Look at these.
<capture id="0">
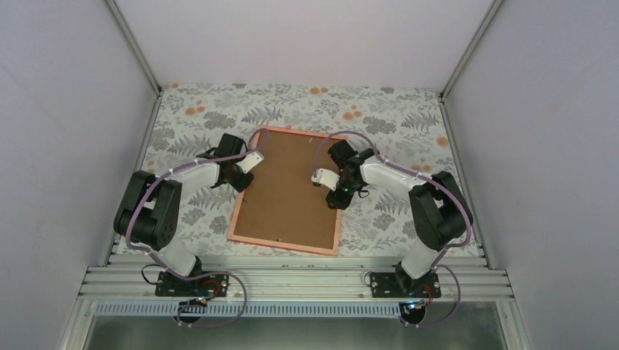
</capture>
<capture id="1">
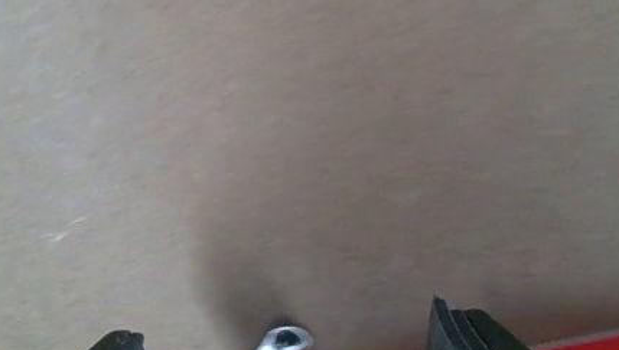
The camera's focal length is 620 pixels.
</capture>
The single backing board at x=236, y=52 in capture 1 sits 113 mm from the camera.
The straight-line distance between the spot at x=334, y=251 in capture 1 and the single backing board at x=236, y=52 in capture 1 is 41 mm.
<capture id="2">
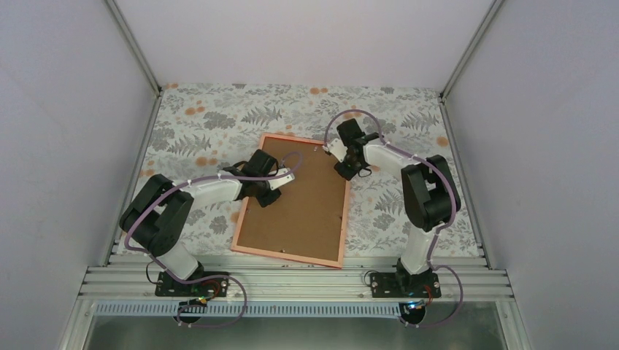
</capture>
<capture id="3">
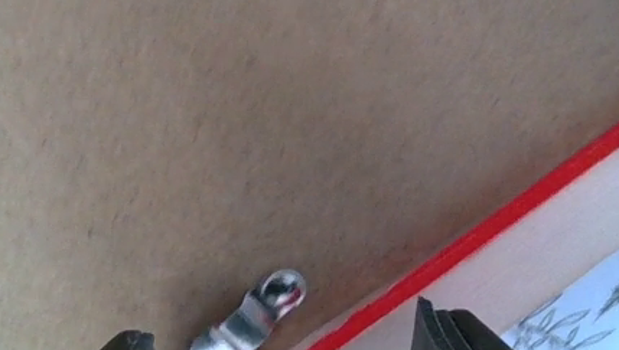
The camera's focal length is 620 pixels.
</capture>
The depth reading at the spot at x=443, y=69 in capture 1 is 110 mm.
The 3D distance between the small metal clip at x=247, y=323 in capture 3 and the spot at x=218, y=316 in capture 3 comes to 6 mm.
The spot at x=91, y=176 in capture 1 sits 120 mm from the camera.
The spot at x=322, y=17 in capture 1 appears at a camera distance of 109 mm.
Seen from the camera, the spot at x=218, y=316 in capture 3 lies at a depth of 117 mm.
